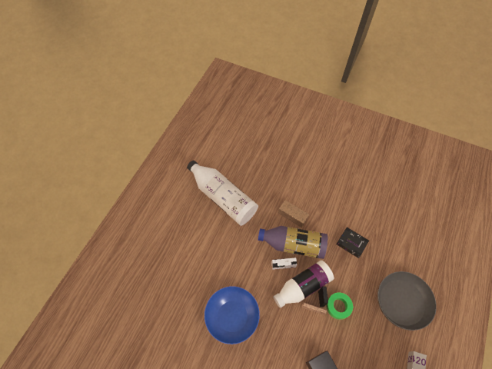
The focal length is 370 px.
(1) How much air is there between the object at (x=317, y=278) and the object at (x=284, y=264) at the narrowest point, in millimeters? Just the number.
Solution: 21
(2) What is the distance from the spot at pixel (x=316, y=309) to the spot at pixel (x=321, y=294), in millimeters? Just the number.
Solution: 37
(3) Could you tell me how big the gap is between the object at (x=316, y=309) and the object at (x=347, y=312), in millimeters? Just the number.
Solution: 7
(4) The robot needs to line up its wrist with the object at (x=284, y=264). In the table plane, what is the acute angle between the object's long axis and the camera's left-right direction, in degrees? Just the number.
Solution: 5
